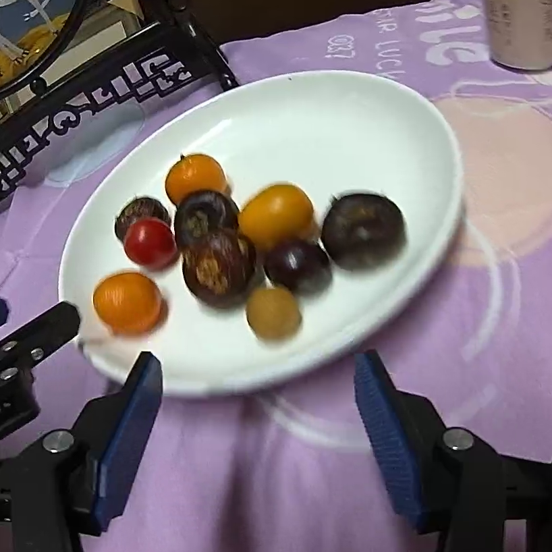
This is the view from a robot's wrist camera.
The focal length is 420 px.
(1) I'm curious how wide the small tan fruit is. I need it in mm.
Solution: 24 millimeters.
(2) please estimate depth for the white oval plate
I need it in mm.
Solution: 285 millimeters.
(3) Given the small plum and the red tomato, return the one closer to the camera.
Solution: The small plum.
(4) Say which is more distant from the camera: the pale drink can or the small tan fruit.
Solution: The pale drink can.
(5) Is the small plum's width bigger than 10 millimeters?
Solution: Yes.
